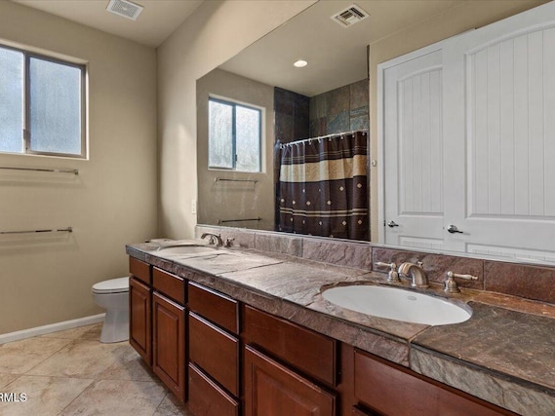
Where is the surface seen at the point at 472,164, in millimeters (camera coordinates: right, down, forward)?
(666, -150, 1098)

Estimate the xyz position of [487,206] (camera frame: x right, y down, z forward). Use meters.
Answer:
(0.70, -0.01, 1.07)

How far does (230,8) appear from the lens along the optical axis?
7.30 ft

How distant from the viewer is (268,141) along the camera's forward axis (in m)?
1.95

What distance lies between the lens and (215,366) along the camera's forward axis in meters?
1.30

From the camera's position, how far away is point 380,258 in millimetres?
1328

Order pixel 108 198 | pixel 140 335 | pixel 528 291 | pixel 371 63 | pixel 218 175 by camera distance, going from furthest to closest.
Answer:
pixel 108 198 → pixel 218 175 → pixel 140 335 → pixel 371 63 → pixel 528 291

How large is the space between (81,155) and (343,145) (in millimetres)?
2437

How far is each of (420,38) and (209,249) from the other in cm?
163

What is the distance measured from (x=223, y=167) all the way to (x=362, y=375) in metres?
1.87

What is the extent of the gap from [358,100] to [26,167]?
260 cm

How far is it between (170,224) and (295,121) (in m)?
1.81

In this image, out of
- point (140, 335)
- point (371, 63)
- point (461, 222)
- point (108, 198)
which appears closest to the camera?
point (461, 222)

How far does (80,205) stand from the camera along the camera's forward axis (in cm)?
273

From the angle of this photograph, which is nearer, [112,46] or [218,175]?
[218,175]

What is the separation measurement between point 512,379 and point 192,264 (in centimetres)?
125

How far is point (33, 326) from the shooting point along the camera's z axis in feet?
8.35

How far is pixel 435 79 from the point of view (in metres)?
1.19

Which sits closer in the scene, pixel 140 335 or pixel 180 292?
pixel 180 292

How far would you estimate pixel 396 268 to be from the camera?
48.5 inches

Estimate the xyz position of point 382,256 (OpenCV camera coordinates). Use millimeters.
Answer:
(435, 202, 1320)

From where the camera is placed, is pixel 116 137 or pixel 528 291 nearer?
pixel 528 291

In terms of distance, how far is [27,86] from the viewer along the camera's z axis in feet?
8.32
